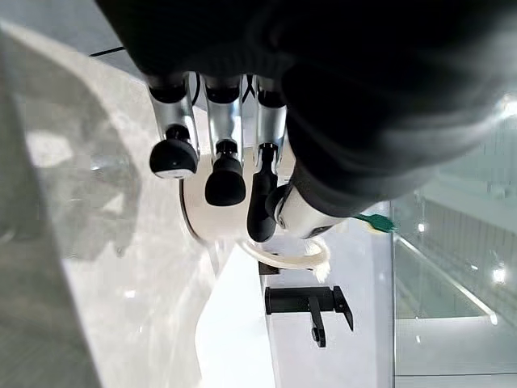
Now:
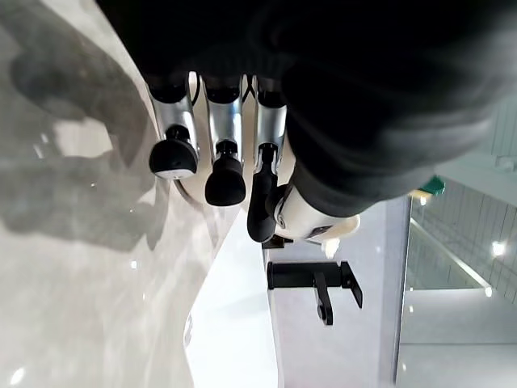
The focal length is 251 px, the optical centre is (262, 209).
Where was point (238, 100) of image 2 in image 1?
on the gripper
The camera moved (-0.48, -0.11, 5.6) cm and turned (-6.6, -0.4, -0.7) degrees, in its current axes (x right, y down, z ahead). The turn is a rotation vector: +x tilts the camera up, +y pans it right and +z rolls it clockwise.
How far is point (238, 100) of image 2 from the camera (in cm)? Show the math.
Match in image 1: it moves with the camera, so can't triangulate
Estimated depth ≈ 12.7 cm
